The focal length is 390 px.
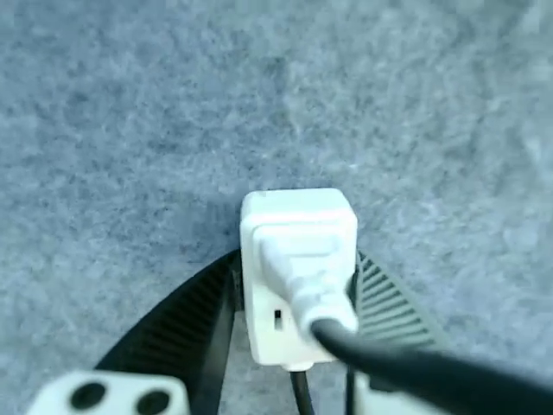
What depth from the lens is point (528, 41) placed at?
0.10m

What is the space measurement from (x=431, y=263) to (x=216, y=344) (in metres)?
0.07

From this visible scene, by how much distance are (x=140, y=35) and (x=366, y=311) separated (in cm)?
8.9

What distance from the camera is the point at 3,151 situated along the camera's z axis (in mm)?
109

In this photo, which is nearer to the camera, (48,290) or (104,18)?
(104,18)

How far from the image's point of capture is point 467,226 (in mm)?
121

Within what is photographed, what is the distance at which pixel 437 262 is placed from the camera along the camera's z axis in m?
0.13

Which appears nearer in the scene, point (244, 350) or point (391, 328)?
point (391, 328)

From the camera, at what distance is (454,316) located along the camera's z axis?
133 millimetres

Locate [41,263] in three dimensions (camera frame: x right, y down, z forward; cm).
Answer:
(-7.3, 1.7, 12.1)

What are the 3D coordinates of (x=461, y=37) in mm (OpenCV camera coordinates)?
(48, -44, 101)

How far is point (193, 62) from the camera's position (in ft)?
0.33

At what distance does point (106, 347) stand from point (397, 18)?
0.442 feet

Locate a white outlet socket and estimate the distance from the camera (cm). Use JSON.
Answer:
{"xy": [263, 335], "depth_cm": 11.2}

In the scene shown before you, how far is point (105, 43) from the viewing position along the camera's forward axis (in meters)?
0.10

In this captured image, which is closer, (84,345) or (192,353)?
(192,353)

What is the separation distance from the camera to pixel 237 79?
0.339ft

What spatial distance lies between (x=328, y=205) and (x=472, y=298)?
6.6cm
